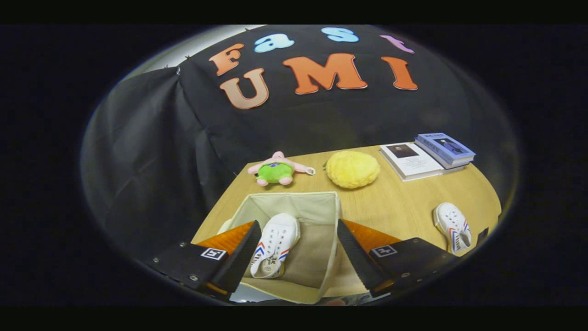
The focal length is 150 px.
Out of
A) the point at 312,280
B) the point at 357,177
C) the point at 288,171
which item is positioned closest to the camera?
the point at 312,280

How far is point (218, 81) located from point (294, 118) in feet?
1.876

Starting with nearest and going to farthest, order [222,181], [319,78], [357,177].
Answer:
[357,177], [319,78], [222,181]

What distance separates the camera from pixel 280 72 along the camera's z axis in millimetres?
626

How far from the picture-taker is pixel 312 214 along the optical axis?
0.991 feet

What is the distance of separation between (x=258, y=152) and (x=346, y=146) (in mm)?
550

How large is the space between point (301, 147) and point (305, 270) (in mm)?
759

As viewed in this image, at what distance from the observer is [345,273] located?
206mm

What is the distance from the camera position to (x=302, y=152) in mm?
906

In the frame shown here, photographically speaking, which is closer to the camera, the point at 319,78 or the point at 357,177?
the point at 357,177

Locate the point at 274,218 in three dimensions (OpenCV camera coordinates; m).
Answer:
(-0.054, 0.118, 0.313)

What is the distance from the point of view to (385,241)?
0.291 feet

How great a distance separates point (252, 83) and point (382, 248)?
3.029 ft

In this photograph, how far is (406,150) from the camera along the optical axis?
50.2cm

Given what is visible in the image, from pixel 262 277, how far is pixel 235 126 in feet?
3.013

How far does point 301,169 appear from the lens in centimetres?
58.6

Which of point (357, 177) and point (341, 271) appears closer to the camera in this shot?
point (341, 271)

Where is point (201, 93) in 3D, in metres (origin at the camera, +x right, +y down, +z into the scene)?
(-0.635, -0.588, 0.700)

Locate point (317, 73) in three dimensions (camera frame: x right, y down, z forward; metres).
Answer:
(0.095, -0.566, 0.604)

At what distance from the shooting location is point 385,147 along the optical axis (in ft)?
1.859

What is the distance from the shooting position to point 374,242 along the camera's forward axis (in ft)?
0.302

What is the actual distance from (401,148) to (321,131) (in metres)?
0.436

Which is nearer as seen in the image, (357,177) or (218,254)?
(218,254)
